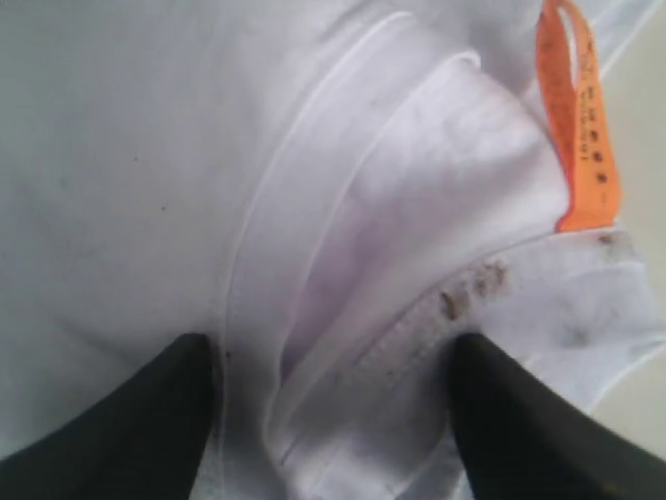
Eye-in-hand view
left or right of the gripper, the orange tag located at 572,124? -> Hmm, right.
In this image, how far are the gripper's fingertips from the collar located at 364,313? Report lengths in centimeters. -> Estimated at 1.9 centimeters.
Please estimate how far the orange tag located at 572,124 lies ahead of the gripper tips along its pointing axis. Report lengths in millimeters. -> Something like 12 millimeters.
